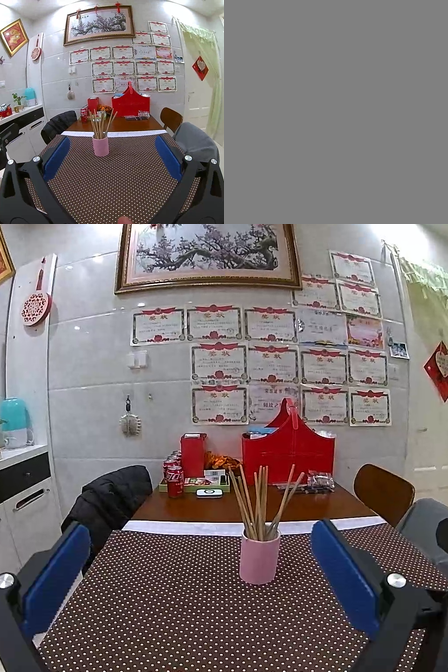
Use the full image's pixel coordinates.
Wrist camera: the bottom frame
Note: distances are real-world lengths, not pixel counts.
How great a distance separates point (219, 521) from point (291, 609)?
0.426m

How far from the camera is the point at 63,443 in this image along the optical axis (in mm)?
1333

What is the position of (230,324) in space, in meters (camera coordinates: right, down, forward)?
(0.039, -0.605, 1.234)

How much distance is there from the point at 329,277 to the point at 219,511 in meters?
1.323

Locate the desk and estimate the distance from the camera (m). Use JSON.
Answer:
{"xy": [180, 627], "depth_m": 0.392}

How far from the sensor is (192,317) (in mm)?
1224

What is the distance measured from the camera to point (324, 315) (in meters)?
1.224

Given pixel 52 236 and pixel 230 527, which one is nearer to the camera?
pixel 230 527

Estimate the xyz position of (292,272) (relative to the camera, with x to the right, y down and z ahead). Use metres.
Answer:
(0.376, -0.908, 1.164)

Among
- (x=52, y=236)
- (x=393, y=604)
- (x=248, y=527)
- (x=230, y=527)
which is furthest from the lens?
(x=52, y=236)

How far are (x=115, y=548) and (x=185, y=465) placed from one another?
24.13 inches

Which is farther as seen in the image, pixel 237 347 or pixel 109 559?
pixel 237 347

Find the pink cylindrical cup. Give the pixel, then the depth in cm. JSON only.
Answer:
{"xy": [258, 559], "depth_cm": 50.7}

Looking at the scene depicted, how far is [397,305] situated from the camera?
3.943 ft

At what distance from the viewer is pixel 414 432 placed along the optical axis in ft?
4.410

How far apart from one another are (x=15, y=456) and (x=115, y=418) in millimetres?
567

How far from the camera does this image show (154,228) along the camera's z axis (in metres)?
1.099

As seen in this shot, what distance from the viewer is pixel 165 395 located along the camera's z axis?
4.252 ft

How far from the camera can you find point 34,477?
1172mm
